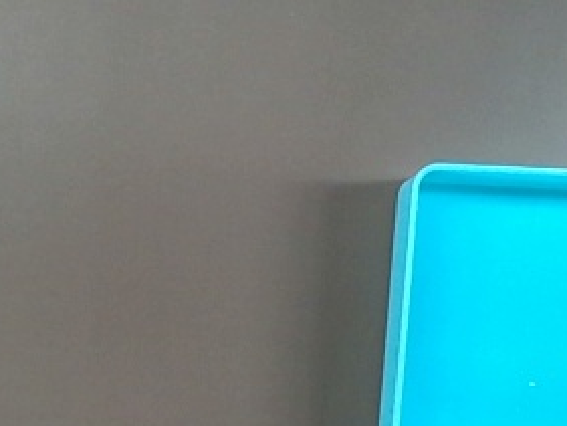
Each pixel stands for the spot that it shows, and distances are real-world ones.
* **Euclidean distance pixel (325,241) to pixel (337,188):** 0.039 meters
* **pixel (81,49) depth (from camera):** 0.570 meters
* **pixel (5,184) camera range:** 0.572 meters
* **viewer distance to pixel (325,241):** 0.581 meters
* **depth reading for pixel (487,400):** 0.589 meters
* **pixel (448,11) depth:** 0.577 meters
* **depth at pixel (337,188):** 0.580 meters
